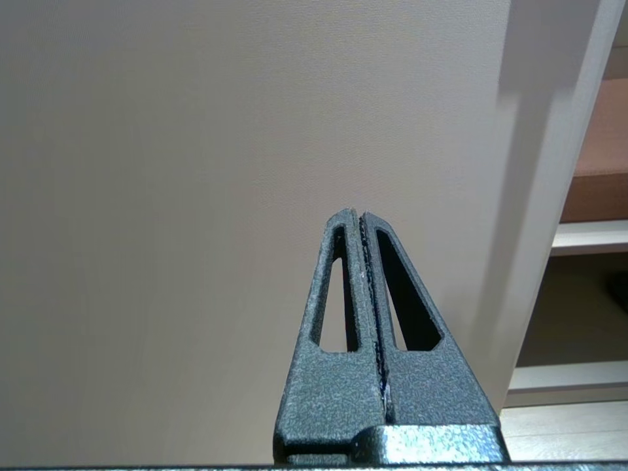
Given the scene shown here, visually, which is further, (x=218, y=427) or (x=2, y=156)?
(x=218, y=427)

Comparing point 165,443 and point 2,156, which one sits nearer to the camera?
point 2,156

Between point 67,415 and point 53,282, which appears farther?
point 67,415

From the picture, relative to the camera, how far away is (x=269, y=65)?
379 mm

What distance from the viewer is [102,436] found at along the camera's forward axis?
684 mm

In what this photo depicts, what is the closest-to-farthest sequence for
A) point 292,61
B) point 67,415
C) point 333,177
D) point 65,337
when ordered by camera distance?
point 292,61
point 333,177
point 65,337
point 67,415

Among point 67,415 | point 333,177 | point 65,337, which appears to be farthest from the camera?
point 67,415

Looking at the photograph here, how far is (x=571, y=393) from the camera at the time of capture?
82.0 cm

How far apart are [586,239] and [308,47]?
0.500m

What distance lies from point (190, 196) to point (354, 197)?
0.569 ft

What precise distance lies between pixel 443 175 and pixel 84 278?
0.424 meters

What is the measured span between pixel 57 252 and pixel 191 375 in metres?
0.247

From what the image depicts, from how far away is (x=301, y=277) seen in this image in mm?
512

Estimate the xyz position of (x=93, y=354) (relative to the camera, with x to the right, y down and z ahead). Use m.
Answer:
(-0.297, 0.160, 0.570)

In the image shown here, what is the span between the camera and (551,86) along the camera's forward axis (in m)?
0.400

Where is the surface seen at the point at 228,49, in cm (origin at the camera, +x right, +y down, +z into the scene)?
(-7.4, -16.1, 37.0)

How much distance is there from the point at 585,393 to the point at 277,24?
87.9 cm

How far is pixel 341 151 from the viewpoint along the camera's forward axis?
0.427 m

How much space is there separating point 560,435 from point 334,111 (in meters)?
0.770

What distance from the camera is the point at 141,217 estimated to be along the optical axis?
456 millimetres

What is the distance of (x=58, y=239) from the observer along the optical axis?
46.6cm

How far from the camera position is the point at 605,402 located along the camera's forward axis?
0.834m

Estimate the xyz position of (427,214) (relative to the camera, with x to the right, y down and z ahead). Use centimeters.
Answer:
(12.6, -2.3, 47.3)
